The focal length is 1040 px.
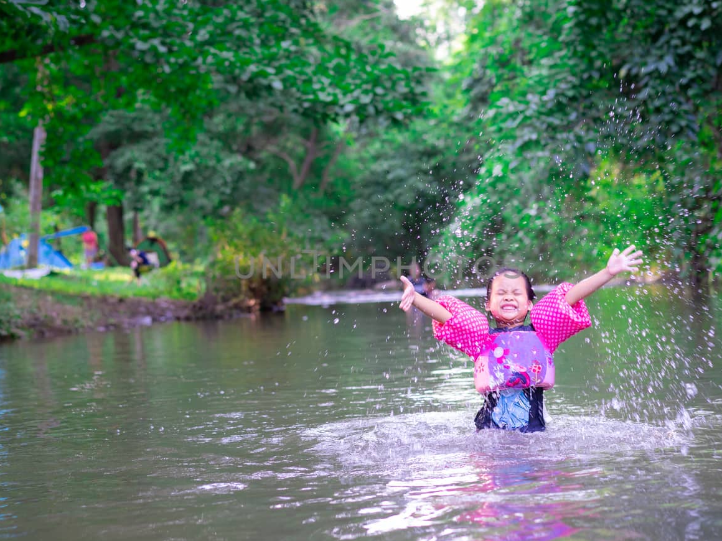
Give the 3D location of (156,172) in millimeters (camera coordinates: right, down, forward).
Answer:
(-6485, -3111, 33048)

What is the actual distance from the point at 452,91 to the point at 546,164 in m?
29.2

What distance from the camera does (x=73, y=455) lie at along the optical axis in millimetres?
6608

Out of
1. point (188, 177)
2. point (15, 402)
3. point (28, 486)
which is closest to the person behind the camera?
point (28, 486)

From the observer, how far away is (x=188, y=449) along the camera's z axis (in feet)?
21.9

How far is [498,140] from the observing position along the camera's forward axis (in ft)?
60.6

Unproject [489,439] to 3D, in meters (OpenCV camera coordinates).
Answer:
(0.79, 1.05, 6.41)

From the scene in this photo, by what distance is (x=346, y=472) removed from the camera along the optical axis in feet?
18.7

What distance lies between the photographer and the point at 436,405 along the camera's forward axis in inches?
330

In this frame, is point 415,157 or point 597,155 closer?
point 597,155

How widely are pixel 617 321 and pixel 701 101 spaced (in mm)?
3821

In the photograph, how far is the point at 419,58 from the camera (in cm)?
4089

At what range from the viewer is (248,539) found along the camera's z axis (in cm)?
438

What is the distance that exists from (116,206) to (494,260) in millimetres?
13819

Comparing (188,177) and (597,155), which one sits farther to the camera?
(188,177)

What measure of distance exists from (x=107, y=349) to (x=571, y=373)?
8.06 metres

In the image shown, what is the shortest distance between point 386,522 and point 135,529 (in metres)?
1.11

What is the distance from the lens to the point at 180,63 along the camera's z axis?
16.3m

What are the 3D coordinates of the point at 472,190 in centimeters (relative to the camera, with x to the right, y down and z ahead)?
(261, -187, 2427)

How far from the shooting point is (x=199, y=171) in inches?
1346

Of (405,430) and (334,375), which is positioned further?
(334,375)

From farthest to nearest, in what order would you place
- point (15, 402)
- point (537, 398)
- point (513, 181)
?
1. point (513, 181)
2. point (15, 402)
3. point (537, 398)

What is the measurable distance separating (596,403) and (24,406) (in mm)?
4958
